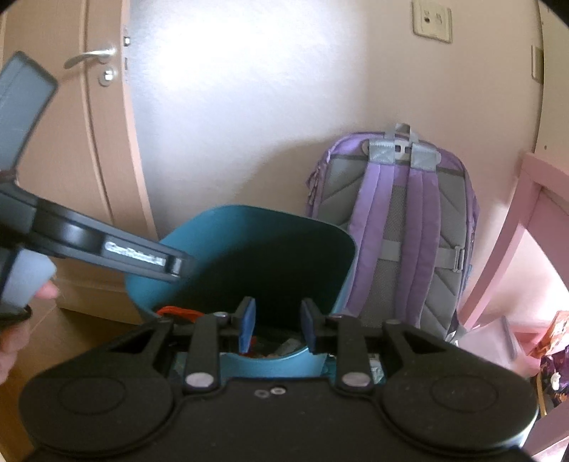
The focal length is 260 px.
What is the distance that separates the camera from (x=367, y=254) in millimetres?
431

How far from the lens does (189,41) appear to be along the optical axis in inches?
18.50

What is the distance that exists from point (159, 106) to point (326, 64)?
1.416ft

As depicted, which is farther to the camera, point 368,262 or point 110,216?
point 110,216

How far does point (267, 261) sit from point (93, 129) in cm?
58.3

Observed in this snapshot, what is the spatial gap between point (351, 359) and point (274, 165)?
1.850 ft

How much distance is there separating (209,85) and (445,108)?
518mm

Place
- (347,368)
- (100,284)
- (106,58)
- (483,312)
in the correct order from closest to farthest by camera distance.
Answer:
1. (347,368)
2. (106,58)
3. (483,312)
4. (100,284)

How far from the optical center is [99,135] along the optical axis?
0.530m

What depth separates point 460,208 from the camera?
0.390 m

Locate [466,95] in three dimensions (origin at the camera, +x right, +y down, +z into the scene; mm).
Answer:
(375, -293, 371)

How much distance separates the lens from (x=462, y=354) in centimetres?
5.9

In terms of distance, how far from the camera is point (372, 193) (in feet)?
1.381

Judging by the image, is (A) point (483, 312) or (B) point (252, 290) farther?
(A) point (483, 312)

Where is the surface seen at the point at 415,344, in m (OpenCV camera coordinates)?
(0.045, 0.034, 0.074)

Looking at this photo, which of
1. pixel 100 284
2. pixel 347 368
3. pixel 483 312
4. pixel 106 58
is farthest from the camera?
pixel 100 284

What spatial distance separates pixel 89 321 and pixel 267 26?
1.278m

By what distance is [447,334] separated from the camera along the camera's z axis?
1.335ft

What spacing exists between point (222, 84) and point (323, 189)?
1.103 ft

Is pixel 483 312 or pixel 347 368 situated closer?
pixel 347 368

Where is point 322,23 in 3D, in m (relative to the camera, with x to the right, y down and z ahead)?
(0.085, -0.433, 0.389)

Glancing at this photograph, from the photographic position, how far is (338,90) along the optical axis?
460mm

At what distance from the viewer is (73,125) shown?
1.686ft
